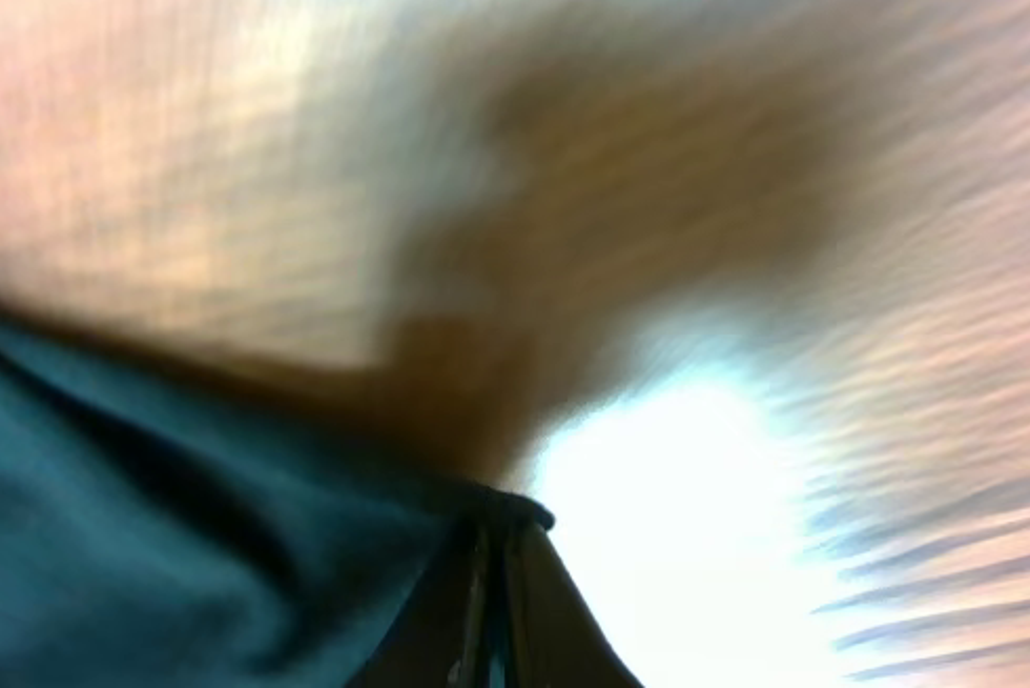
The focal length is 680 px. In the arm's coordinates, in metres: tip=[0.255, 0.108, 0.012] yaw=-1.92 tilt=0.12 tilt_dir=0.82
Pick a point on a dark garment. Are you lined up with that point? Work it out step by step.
Dark garment: at (106, 531)
Where the gripper would land: (506, 473)
Error right in the picture: about -0.070 m
Error up in the picture: about -0.015 m
Picture right, in the arm's axes = (cos(yaw), sin(yaw)) = (cos(-1.92), sin(-1.92)) = (-0.342, -0.940)
Picture up, in the arm's axes = (-sin(yaw), cos(yaw)) = (0.940, -0.342)
Move = error right * picture right + error up * picture up = -0.070 * (-0.342, -0.940) + (-0.015) * (0.940, -0.342) = (0.010, 0.071) m
Goal = tip + move = (0.255, 0.108) + (0.010, 0.071) = (0.265, 0.179) m
Distance to move = sqrt(0.010^2 + 0.071^2) = 0.072 m
Lined up (within 0.02 m)? 0.072 >= 0.02, so no
